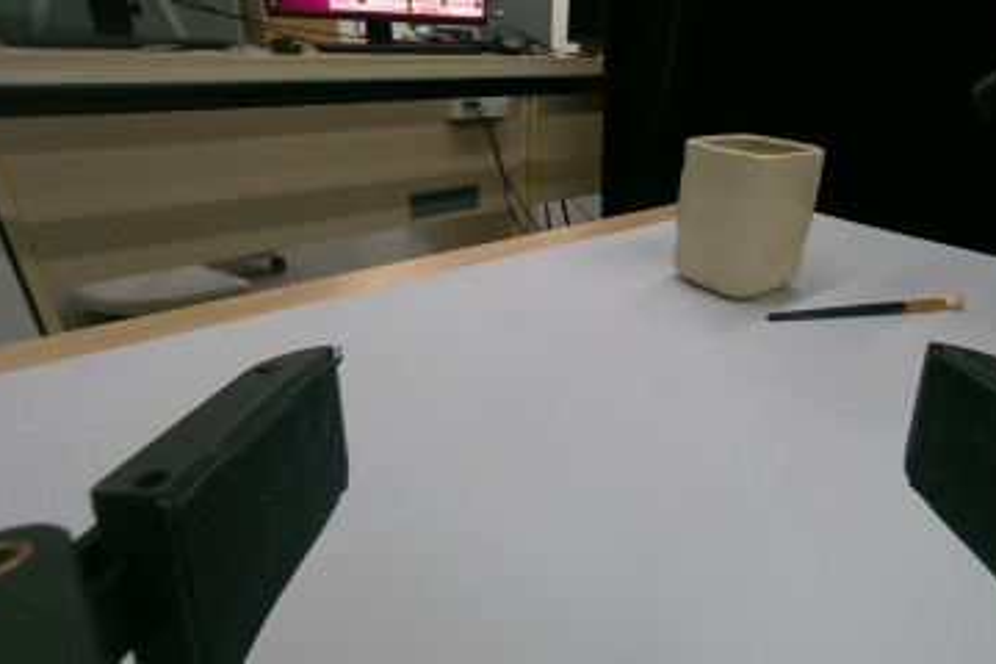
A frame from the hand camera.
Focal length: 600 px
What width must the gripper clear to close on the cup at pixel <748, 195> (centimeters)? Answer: 9.8 cm
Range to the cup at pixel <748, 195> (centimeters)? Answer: 41.0 cm
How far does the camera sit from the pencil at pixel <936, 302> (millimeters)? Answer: 444 mm
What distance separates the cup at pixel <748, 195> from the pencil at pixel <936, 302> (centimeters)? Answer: 17.1 cm
